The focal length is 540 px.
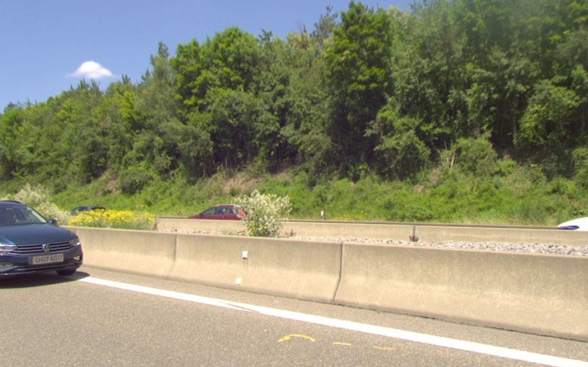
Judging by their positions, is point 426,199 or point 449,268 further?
point 426,199

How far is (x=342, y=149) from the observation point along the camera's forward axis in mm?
42881

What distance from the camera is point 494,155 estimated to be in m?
35.0

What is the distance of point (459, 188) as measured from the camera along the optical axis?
115 feet

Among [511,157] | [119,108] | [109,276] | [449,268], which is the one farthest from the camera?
[119,108]

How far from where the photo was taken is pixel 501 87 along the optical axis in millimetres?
35867

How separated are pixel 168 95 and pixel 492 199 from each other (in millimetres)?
34759

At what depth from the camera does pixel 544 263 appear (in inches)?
230

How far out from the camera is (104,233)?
10928 mm

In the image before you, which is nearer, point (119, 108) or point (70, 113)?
point (119, 108)

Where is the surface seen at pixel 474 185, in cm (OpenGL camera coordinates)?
(1116, -11, -3413)

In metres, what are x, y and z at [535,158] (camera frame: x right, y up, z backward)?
(15.43, 1.55, -35.57)

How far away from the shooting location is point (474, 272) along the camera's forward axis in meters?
6.27

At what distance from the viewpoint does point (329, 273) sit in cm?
750

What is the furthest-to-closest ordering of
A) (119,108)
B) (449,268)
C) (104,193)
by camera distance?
1. (119,108)
2. (104,193)
3. (449,268)

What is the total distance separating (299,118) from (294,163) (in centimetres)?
467

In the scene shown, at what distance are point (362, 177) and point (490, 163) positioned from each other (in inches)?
356

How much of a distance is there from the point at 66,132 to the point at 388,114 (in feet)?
163

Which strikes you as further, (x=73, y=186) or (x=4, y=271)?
(x=73, y=186)

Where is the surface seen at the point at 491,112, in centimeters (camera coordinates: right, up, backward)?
(1329, 466, -3731)

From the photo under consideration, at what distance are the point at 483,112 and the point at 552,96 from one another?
6256 millimetres

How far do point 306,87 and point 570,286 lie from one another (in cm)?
4201

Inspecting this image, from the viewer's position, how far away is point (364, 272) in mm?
7126
